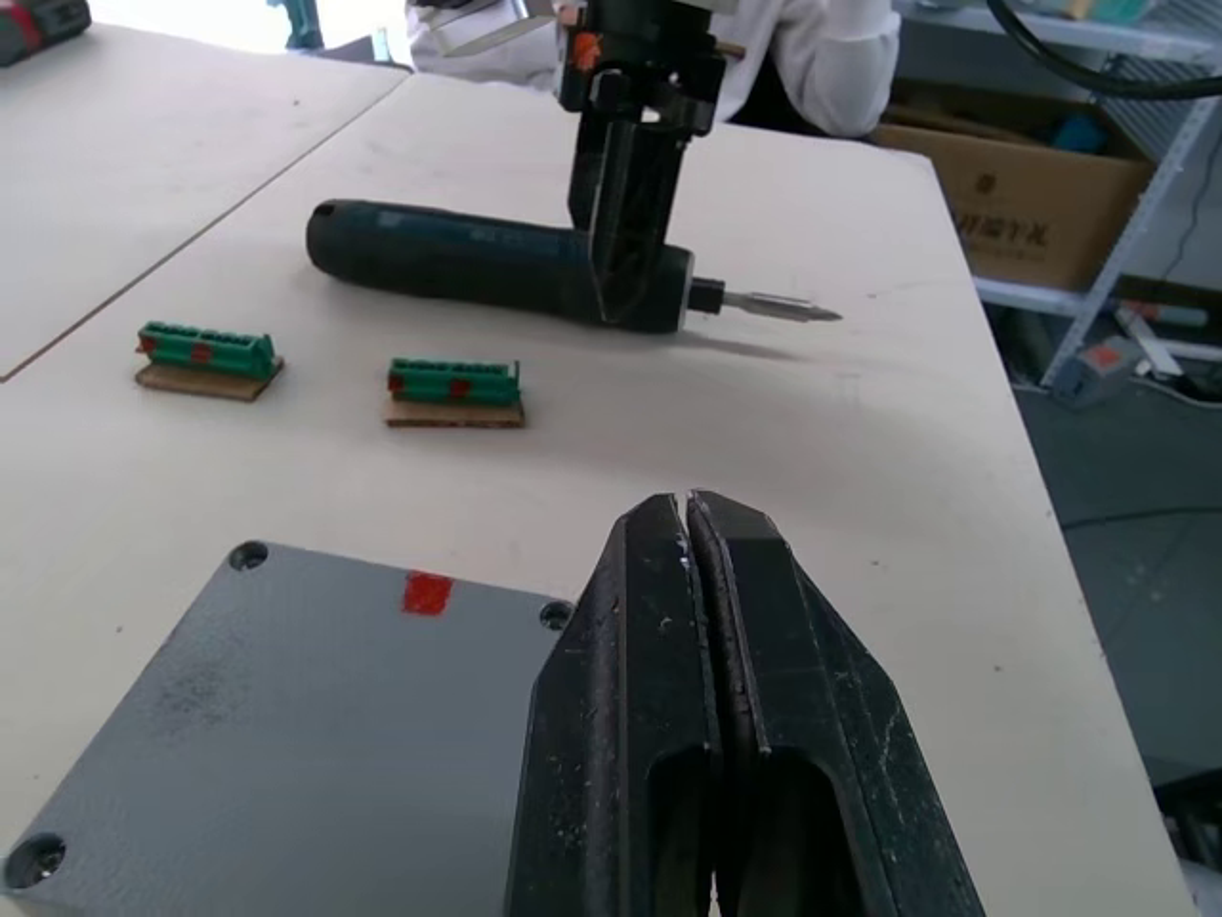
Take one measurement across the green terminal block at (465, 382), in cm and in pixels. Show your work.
Actual span: about 4.6 cm
Endpoints: (388, 381), (518, 384)
Span in the image = sqrt((518 - 388)^2 + (384 - 381)^2) = 130 px
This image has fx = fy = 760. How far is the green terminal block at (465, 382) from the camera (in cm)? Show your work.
Distance = focal length * actual span / span in the image = 760 * 4.6 / 130 = 26.9 cm
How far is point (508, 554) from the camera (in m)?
0.231
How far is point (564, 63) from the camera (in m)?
0.276
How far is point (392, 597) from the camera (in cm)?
14.8
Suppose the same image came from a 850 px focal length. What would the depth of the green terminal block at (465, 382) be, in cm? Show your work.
Distance = focal length * actual span / span in the image = 850 * 4.6 / 130 = 30.1 cm
